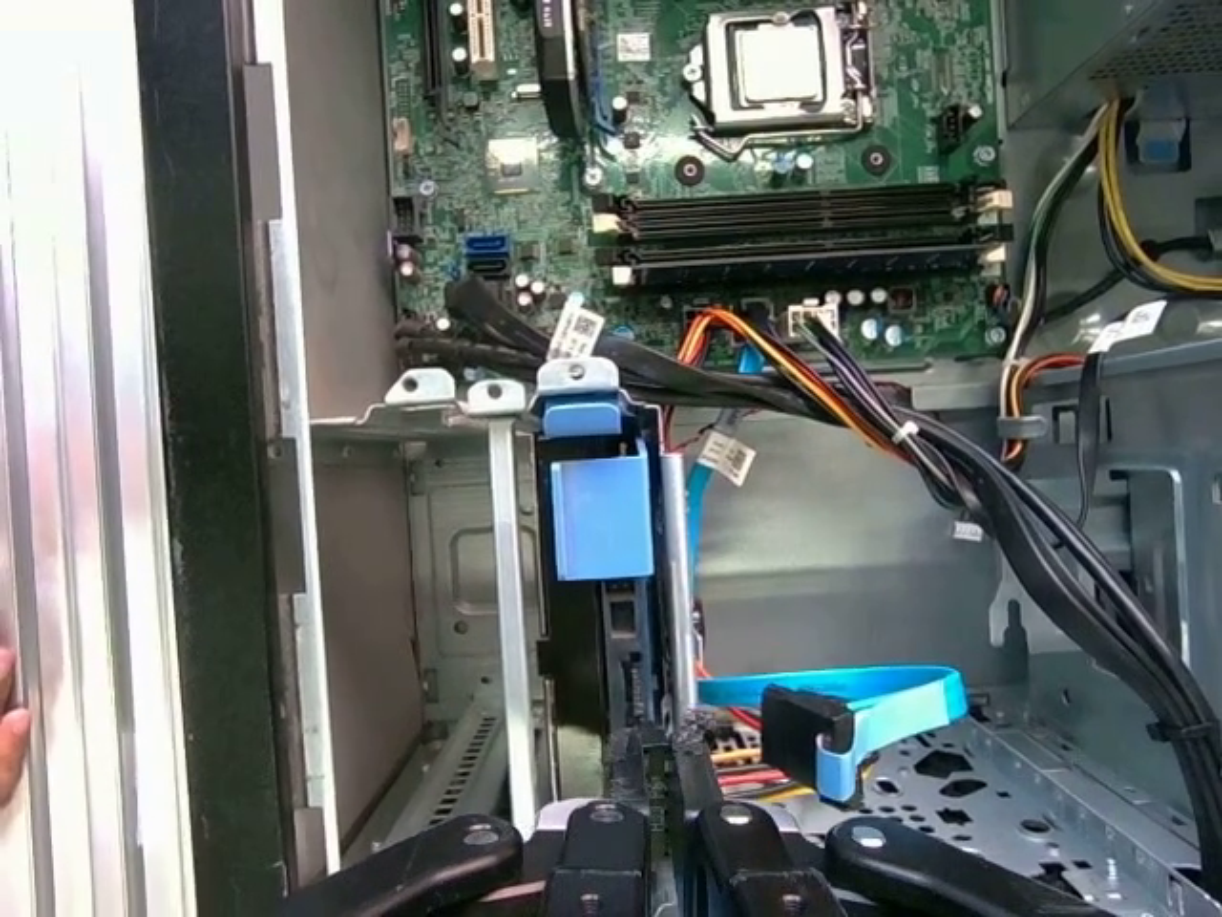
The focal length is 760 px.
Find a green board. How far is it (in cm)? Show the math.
Pixel: (930, 46)
Edge pixels: (392, 181), (995, 181)
Size in the image = 995 - 392 = 603 px
Real size ~ 23.9 cm
Distance from the camera = focal length * real size / size in the image = 760 * 23.9 / 603 = 30.1 cm
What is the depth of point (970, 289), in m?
0.303
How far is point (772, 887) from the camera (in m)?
0.089
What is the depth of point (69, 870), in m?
0.326
